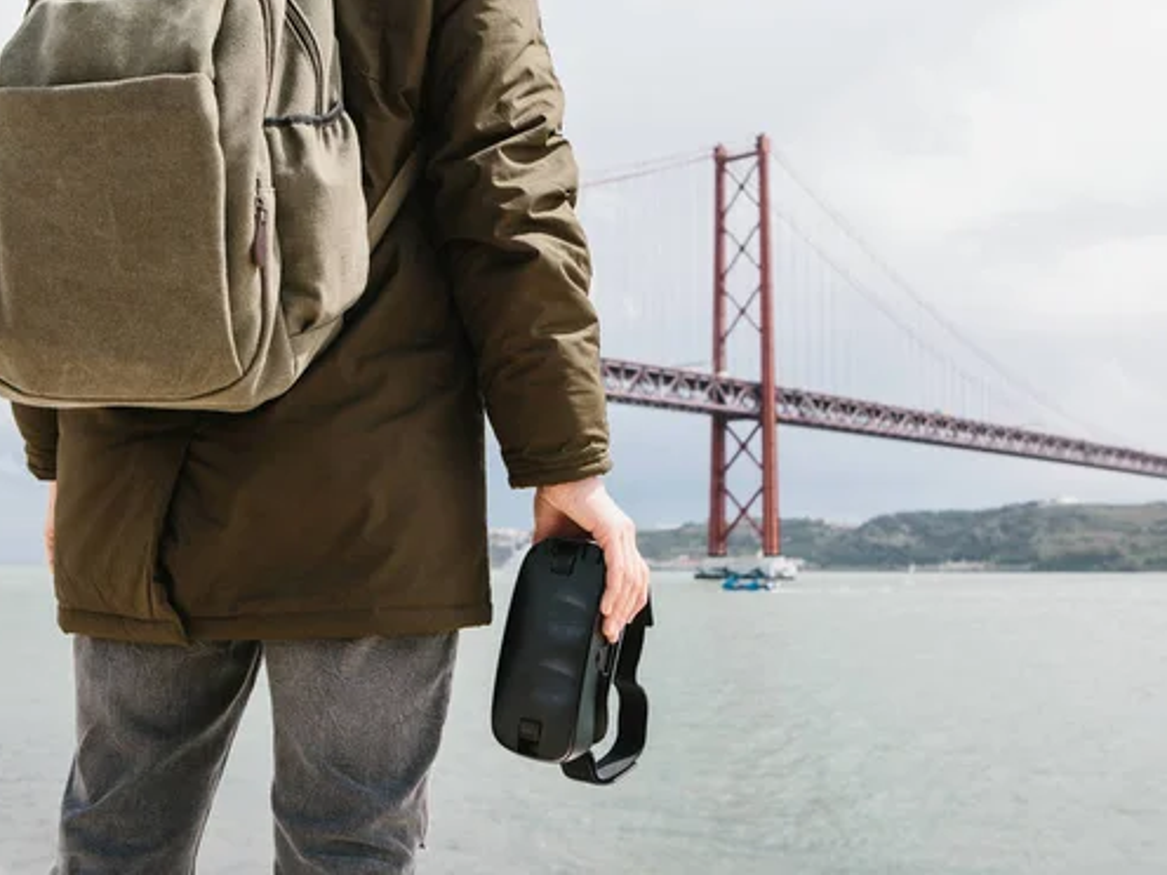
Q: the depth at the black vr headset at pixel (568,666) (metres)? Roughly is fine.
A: 1.93 metres
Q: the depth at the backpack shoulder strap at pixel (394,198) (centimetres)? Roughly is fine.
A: 192 centimetres
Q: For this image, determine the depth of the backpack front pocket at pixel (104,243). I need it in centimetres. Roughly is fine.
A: 173 centimetres
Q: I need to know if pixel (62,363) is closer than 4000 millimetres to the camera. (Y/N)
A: Y
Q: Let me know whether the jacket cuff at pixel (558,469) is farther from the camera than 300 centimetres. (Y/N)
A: N
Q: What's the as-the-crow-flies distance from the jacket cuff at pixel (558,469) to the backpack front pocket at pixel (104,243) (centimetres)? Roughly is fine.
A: 43 centimetres
